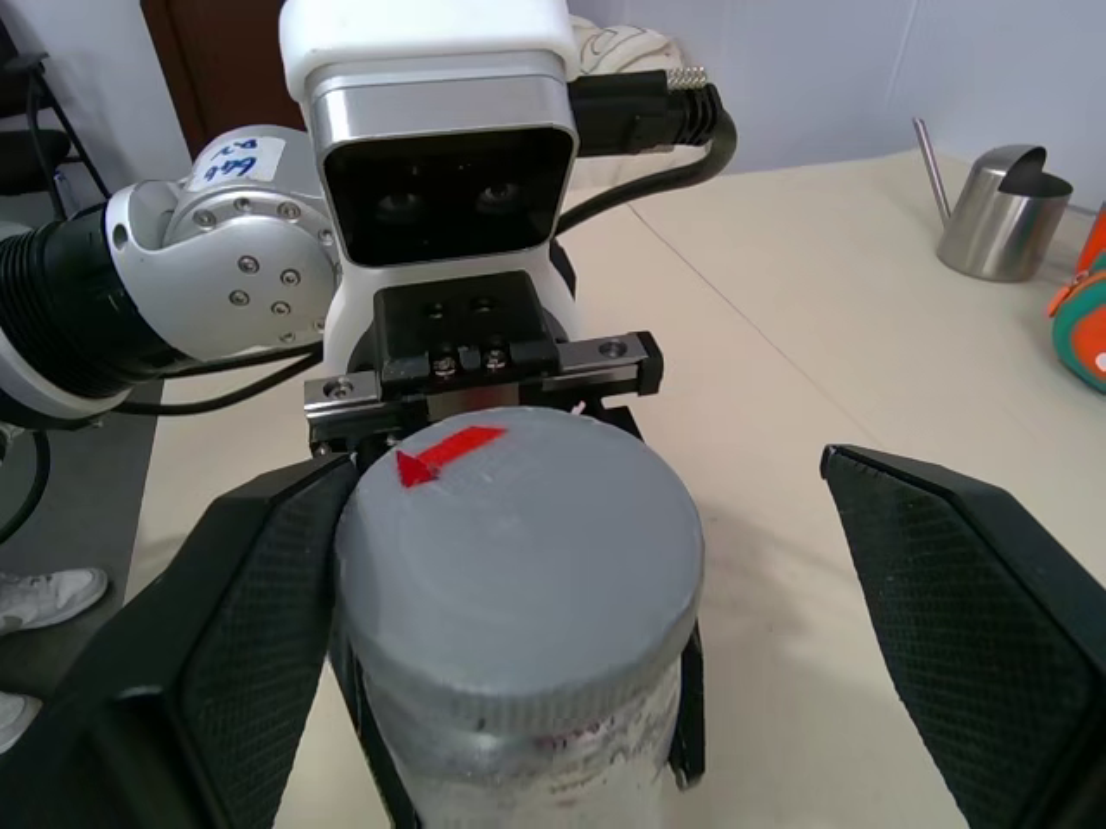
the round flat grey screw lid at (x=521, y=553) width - 0.046 meters
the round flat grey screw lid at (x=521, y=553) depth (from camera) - 0.087 meters
